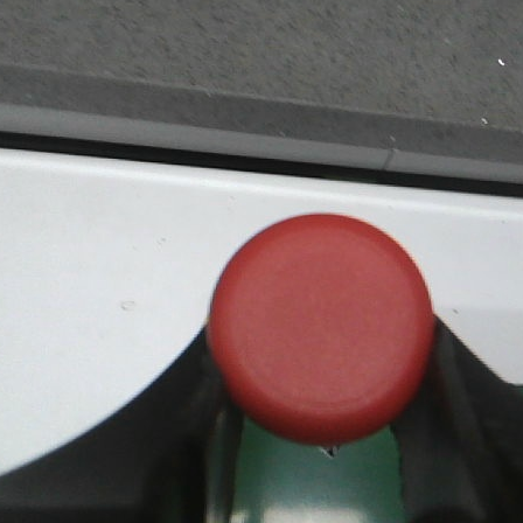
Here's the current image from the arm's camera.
<question>how wide the red button is? Give it in mm. No need to be exact. Digits only.</question>
<answer>34</answer>
<question>How much distance separates the camera from the red button? Give it in mm. No need to be exact. Digits only.</question>
<answer>87</answer>
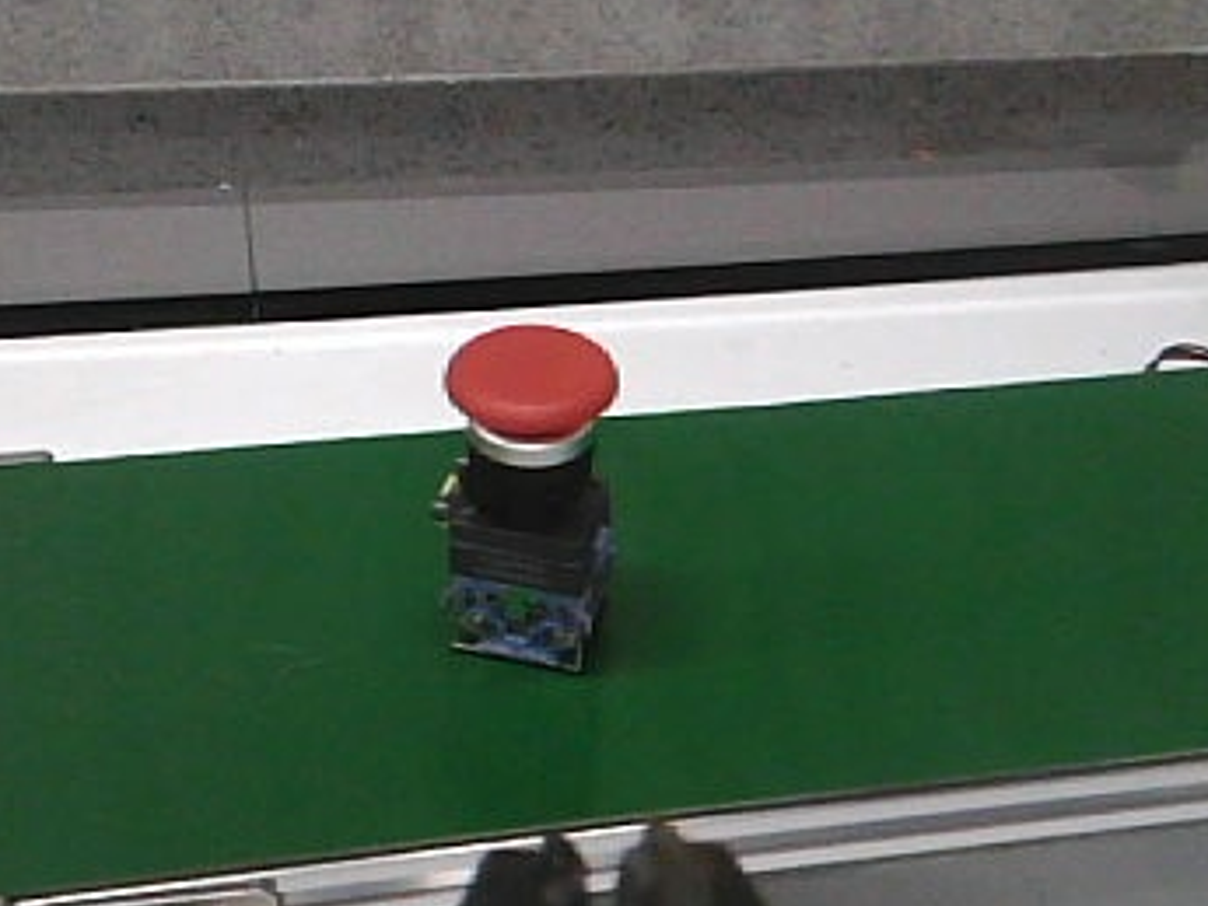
<question>How much distance separates the camera from the red button? Give it in mm. No need to be exact. Digits only.</question>
<answer>383</answer>
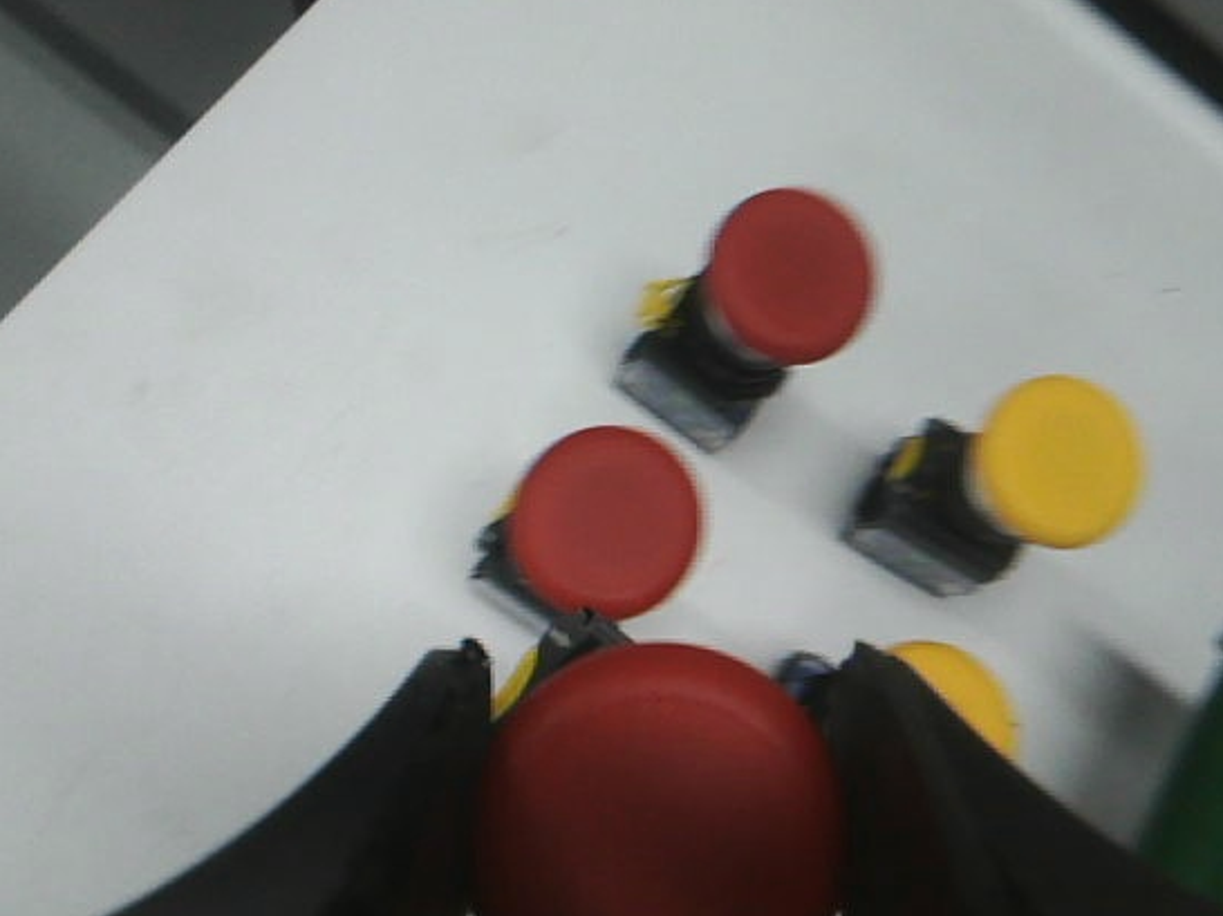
<question>How much distance separates the camera from the yellow button at (1056, 464)? Give it in mm. No need to be exact. Digits only.</question>
<answer>234</answer>
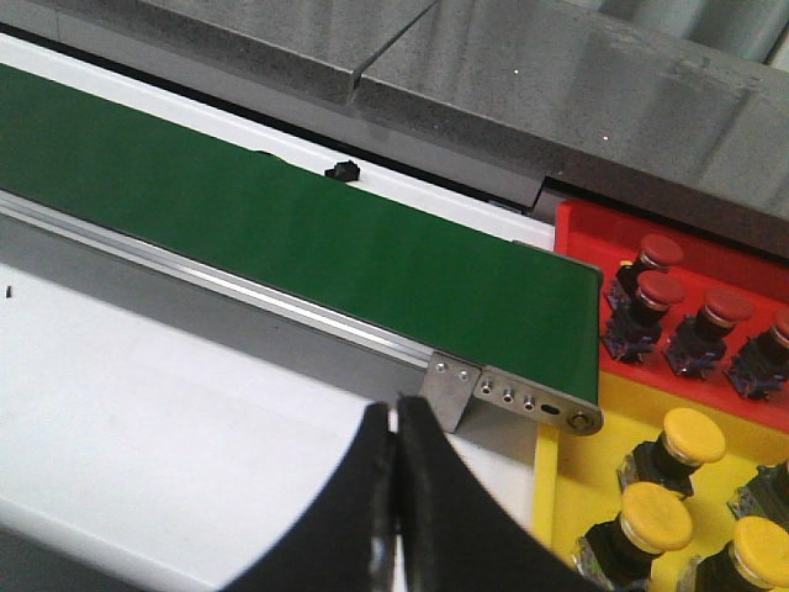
<question>How much distance separates the camera from the red tray at (598, 234)? Give it in mm. No need to be exact. Digits only.</question>
<answer>663</answer>
